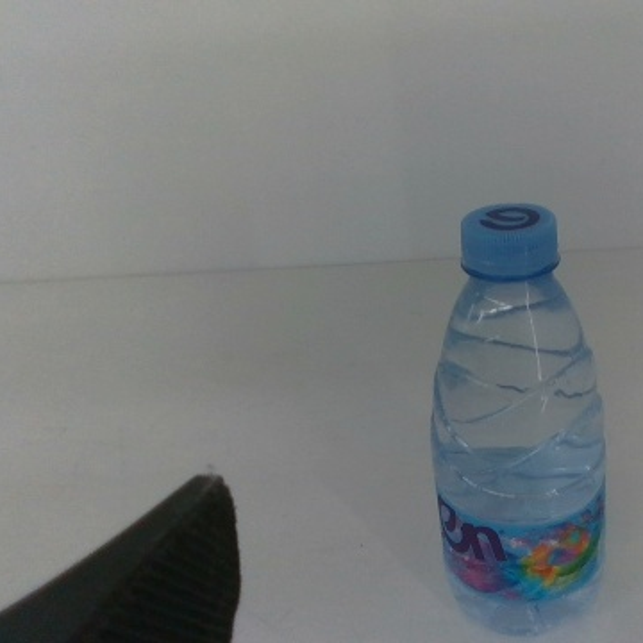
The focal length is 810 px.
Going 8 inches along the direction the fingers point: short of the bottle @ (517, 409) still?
nope
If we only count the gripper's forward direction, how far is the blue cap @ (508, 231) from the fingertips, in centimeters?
Counting only the direction the gripper points, the blue cap @ (508, 231) is ahead of the jaw tips by 14.2 centimeters.
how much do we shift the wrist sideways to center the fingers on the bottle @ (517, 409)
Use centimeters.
To be in line with the bottle @ (517, 409), the fingertips should slide 1.8 centimeters to the right.
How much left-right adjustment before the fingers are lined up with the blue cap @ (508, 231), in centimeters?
Taken left-right from the claw, the blue cap @ (508, 231) is located 1.4 centimeters to the right.
